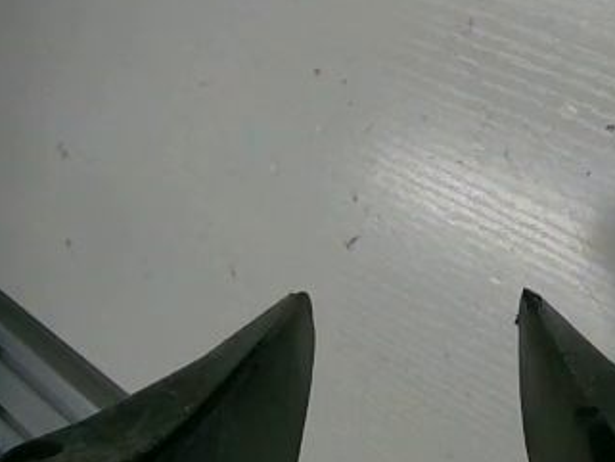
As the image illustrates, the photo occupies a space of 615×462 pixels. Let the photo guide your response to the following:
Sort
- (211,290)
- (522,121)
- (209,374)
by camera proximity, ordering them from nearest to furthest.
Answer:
(209,374) < (522,121) < (211,290)

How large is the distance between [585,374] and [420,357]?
13.7cm

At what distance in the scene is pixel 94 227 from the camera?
34.2 cm

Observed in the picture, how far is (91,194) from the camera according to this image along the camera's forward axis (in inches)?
13.44

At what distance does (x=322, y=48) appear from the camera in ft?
0.807

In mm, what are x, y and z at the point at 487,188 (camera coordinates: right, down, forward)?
(51, -12, 210)

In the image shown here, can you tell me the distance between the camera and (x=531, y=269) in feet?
0.665

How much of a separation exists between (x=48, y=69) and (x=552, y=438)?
12.29 inches

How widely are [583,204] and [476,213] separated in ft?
0.108

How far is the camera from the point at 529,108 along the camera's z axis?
0.651ft

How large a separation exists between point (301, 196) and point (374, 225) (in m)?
0.032

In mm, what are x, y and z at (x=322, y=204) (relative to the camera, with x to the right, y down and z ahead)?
(6, -9, 253)

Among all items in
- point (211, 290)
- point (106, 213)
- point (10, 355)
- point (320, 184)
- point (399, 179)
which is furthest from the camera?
point (10, 355)

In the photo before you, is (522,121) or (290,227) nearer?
(522,121)

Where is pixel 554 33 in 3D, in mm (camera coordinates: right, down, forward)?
(65, -53, 192)

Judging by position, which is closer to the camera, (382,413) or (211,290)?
(382,413)

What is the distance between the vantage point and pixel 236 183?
27.9 centimetres

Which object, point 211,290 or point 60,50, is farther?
point 60,50

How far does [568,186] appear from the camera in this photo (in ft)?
0.633

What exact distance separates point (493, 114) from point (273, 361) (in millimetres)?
117

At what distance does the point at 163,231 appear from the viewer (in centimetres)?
31.0

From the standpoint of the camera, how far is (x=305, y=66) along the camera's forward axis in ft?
0.825

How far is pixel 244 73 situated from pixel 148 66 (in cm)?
5.4
